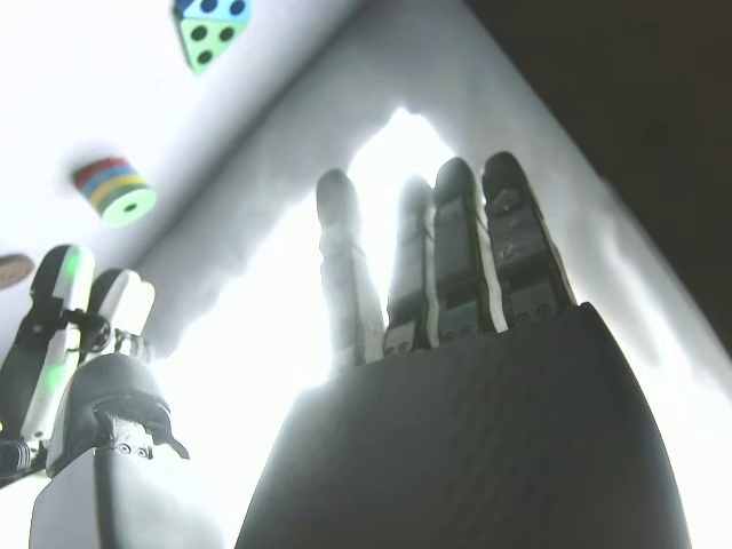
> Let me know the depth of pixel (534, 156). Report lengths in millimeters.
roughly 328 millimeters
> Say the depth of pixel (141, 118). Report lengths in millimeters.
roughly 274 millimeters
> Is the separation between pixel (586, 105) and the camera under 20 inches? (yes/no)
yes
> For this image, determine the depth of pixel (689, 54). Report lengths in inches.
roughly 11.6 inches
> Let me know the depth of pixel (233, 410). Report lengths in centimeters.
roughly 45.8 centimeters
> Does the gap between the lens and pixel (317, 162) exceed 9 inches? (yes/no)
yes
